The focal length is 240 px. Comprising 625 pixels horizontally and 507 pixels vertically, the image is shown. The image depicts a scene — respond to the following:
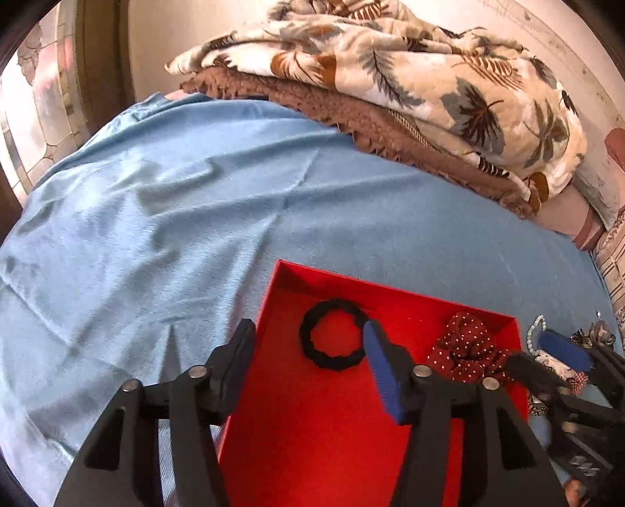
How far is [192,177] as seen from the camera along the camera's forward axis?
25.1 cm

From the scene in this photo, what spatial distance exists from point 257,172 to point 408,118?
10.22 inches

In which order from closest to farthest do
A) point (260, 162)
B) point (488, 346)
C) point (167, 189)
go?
point (488, 346)
point (167, 189)
point (260, 162)

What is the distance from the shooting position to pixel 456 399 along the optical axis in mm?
60

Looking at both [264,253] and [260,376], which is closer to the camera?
[260,376]

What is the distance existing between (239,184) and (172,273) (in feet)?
0.423

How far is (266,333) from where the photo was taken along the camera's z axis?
16.0 cm

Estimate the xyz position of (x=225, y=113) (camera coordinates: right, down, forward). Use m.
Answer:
(-0.147, -0.241, 0.343)

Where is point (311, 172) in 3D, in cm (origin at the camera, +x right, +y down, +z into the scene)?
(-0.1, -10.5, 29.9)

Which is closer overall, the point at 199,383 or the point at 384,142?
the point at 199,383

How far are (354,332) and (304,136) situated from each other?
0.289m

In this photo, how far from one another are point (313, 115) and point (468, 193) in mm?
307

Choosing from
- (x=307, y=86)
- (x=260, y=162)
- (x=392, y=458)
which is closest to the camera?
(x=392, y=458)

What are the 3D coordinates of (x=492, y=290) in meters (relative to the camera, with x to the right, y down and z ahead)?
(0.217, 0.042, 0.231)

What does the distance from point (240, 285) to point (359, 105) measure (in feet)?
1.131

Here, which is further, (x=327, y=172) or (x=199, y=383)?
(x=327, y=172)

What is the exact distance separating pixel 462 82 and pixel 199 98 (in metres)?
0.468

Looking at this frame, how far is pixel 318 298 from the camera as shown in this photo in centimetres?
18.4

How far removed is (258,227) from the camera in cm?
22.3

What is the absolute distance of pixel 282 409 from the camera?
5.15 inches

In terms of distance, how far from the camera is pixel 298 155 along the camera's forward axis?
0.321 metres

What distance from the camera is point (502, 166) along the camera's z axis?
1.086 feet

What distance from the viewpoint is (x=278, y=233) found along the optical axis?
0.734ft
